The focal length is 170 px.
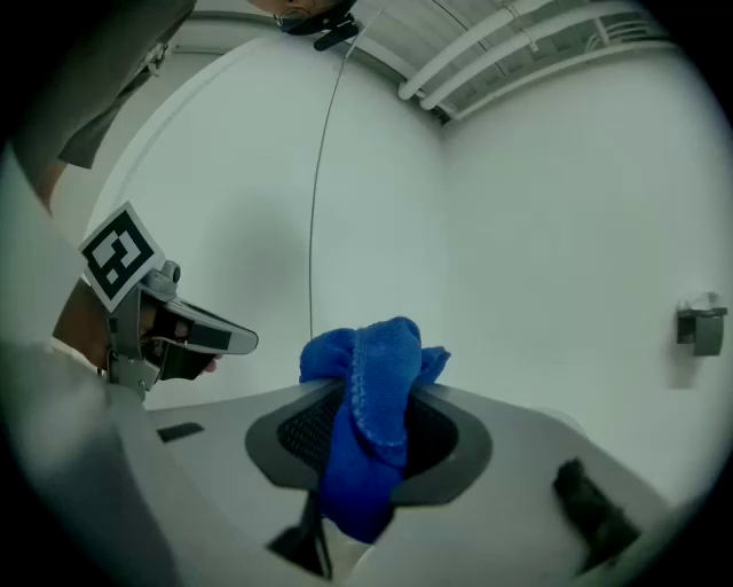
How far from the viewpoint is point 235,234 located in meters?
0.399

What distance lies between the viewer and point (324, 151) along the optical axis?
54.5 centimetres

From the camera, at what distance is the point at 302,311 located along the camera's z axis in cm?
50.7

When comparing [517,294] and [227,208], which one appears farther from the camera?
[517,294]

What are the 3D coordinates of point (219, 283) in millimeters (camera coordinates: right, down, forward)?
(-399, -24, 376)

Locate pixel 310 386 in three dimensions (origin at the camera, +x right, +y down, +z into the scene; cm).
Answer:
(-3.2, 5.2, 8.6)

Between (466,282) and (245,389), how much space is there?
101.9 centimetres

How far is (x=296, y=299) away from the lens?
0.497 metres

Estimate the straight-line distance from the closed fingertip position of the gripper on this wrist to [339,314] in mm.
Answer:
479

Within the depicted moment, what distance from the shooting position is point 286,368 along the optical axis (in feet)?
1.542

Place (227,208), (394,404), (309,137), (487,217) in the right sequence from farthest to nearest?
(487,217)
(309,137)
(227,208)
(394,404)

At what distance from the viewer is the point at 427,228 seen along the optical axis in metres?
0.861

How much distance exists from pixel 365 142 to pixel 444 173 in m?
0.678

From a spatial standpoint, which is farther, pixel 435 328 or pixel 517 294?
pixel 435 328

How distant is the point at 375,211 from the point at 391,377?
697mm

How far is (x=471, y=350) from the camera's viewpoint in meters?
0.736

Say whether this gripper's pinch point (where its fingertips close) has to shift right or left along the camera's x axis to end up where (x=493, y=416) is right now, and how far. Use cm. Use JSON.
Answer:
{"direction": "right", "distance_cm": 5.8}

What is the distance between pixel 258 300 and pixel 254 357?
0.524 feet

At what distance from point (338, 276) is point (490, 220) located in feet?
2.687

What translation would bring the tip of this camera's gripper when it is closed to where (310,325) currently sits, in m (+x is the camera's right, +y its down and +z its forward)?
(-0.175, 0.048, 0.414)

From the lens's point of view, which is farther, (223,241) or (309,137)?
(309,137)

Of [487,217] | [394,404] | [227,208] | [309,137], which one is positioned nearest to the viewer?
[394,404]

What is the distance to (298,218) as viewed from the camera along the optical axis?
0.501m

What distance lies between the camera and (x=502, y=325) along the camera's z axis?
0.640 metres

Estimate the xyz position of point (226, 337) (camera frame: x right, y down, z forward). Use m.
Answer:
(-0.139, 0.044, 0.137)

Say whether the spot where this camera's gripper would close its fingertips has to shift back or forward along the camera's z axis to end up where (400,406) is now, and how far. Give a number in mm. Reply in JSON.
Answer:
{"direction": "back", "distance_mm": 27}

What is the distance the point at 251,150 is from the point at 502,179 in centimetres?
115.0
